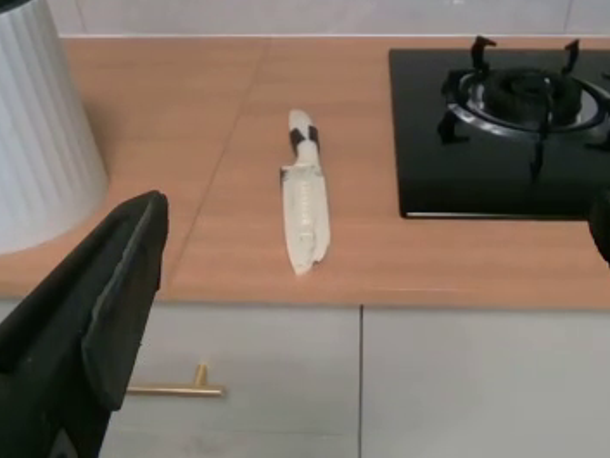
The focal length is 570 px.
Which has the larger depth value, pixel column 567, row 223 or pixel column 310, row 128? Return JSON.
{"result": "pixel column 310, row 128"}

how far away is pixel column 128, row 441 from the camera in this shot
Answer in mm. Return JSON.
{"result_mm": 692}

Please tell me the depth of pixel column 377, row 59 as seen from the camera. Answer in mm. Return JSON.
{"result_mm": 773}

